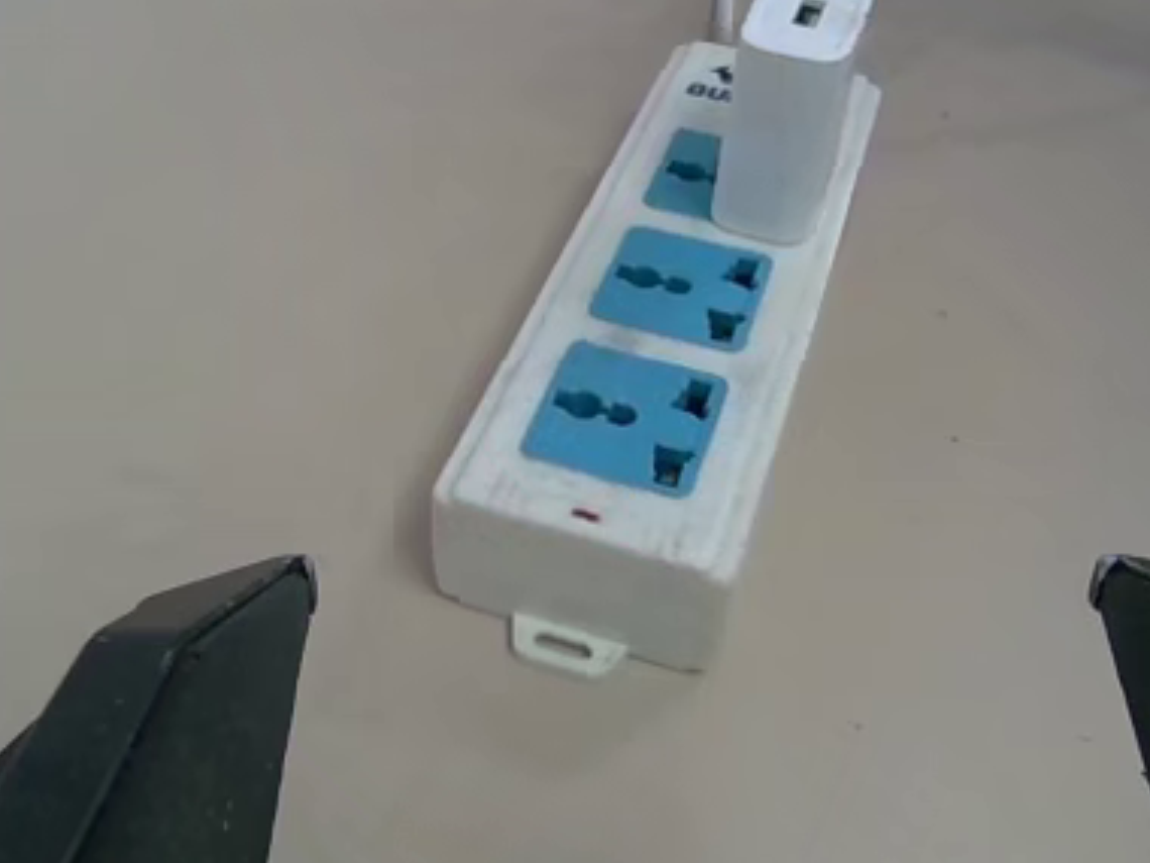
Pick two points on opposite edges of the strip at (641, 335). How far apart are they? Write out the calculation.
Real size ~ 5.5 cm
Edge pixels: (534, 303), (795, 382)
Size in the image = sqrt((795 - 534)**2 + (382 - 303)**2) = 273 px
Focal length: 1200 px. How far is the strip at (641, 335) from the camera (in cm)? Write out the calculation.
Distance = focal length * real size / size in the image = 1200 * 5.5 / 273 = 24.2 cm
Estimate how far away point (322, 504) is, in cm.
25.1
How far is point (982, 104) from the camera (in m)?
0.357
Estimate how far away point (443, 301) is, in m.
0.292
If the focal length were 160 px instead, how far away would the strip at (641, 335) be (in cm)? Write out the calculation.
Distance = focal length * real size / size in the image = 160 * 5.5 / 273 = 3.2 cm
